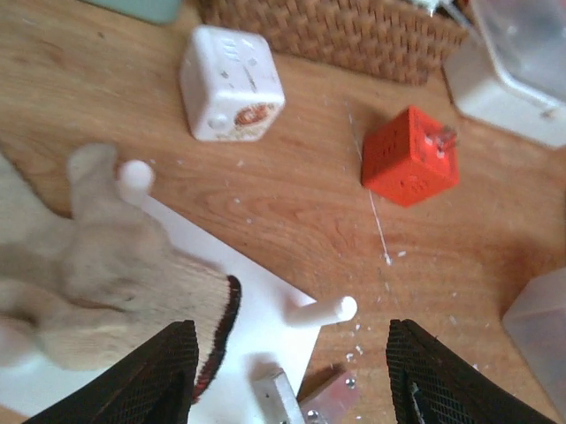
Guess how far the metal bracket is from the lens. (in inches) 8.6
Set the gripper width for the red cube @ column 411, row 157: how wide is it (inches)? 3.6
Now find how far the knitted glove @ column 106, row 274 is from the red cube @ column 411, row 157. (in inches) 8.9
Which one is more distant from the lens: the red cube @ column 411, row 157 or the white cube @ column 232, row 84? red cube
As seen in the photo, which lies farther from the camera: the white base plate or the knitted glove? white base plate
